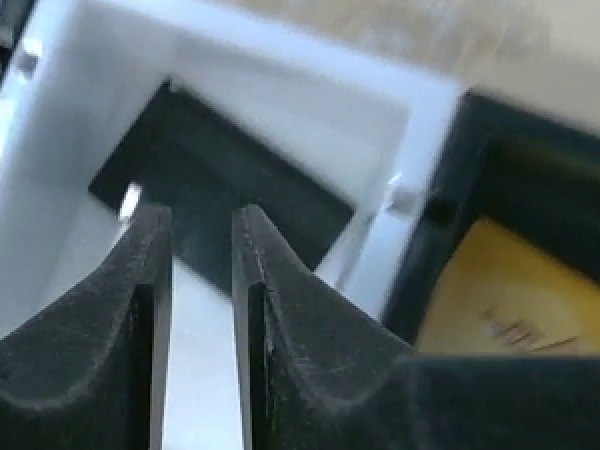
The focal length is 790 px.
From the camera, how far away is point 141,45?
0.817ft

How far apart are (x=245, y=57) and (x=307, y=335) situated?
0.481 feet

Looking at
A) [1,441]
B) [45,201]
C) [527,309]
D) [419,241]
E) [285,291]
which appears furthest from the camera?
[527,309]

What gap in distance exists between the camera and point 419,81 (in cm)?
21.0

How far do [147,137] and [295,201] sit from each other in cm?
5.9

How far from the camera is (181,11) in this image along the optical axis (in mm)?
214

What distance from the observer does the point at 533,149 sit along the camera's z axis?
20.8 centimetres

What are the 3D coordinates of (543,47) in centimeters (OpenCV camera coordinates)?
(8.7, -6.4, 28.7)

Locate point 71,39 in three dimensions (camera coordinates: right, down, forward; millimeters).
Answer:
(-67, -54, 221)

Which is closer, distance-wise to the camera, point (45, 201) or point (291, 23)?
point (45, 201)

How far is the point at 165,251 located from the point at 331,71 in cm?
10.5

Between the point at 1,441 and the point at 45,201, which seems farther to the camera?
the point at 45,201

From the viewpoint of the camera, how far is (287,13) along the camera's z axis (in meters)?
0.29

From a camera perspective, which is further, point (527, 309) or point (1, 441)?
point (527, 309)

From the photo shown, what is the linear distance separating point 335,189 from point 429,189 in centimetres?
7.8

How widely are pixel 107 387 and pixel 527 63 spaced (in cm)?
25.1

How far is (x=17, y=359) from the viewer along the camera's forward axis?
0.251 ft

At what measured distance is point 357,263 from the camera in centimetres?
21.0

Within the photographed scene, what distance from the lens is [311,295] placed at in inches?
3.95

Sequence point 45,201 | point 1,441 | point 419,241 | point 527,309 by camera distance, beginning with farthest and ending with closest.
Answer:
point 527,309 → point 45,201 → point 419,241 → point 1,441

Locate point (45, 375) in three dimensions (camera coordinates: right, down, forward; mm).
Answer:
(-24, 14, 72)

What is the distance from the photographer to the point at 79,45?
227mm

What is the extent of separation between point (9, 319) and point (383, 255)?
128mm
